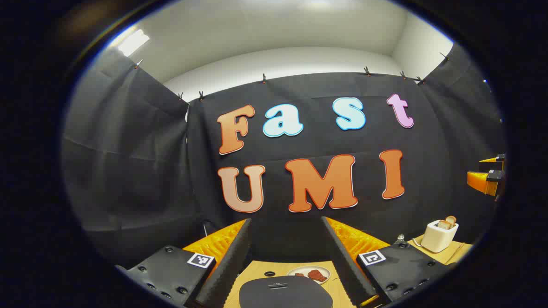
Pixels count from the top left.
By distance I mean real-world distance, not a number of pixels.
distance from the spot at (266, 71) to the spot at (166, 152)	128.6 centimetres
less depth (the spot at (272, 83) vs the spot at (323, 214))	the spot at (323, 214)
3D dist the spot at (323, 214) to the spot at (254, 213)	38.6 centimetres
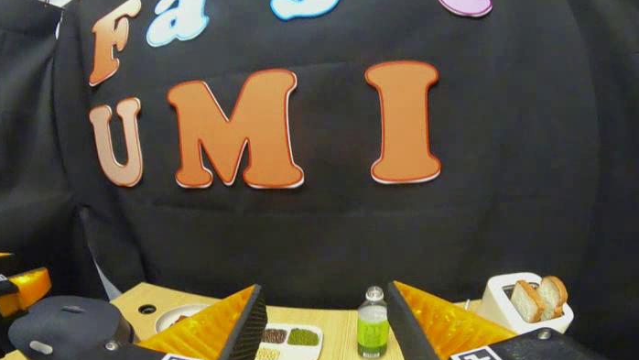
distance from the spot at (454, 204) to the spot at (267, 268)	51.4 centimetres
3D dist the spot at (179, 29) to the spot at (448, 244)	95.6 centimetres
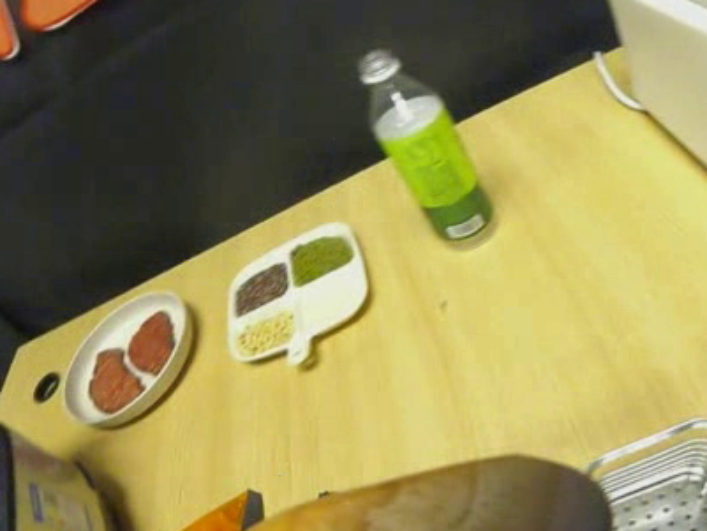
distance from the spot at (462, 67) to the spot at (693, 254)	39.5 centimetres
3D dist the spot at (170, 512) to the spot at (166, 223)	45.9 centimetres
